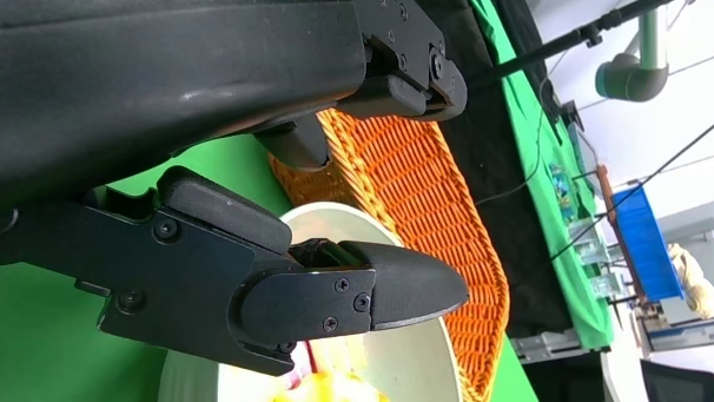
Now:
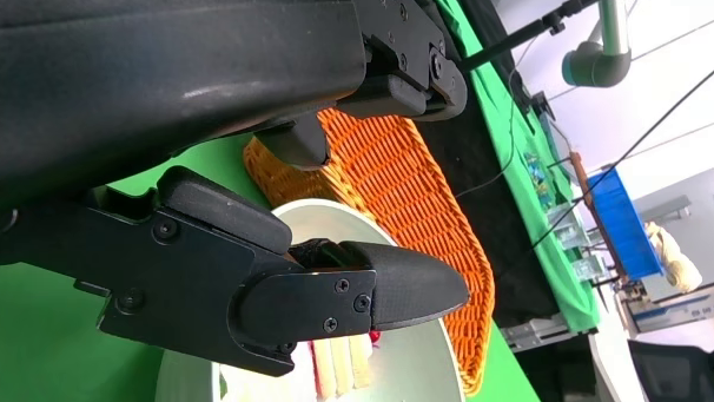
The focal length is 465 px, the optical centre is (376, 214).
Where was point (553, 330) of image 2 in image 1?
[564, 345]
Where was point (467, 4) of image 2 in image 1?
[503, 9]
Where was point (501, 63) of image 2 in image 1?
[533, 71]
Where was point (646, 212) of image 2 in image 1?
[670, 232]
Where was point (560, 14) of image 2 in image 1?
[598, 27]
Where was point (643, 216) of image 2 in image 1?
[668, 236]
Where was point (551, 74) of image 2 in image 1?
[584, 86]
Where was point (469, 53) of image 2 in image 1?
[502, 60]
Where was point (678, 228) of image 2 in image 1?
[702, 251]
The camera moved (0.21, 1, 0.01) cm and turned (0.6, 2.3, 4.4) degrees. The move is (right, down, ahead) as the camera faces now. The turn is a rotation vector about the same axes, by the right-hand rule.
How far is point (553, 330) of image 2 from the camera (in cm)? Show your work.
In image 1: (564, 345)
Lens distortion: small
Without the rotation = (564, 345) rotated by (-0.6, -2.3, -4.4) degrees = (553, 334)
Disparity in y = 334 - 330 = 4 px, too small to triangulate
Estimated depth: about 106.9 cm
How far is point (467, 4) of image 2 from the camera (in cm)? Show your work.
In image 1: (503, 9)
Lens distortion: small
Without the rotation = (503, 9) rotated by (-0.6, -2.3, -4.4) degrees = (467, 8)
Disparity in y = 8 - 4 = 4 px, too small to triangulate
Estimated depth: about 102.0 cm
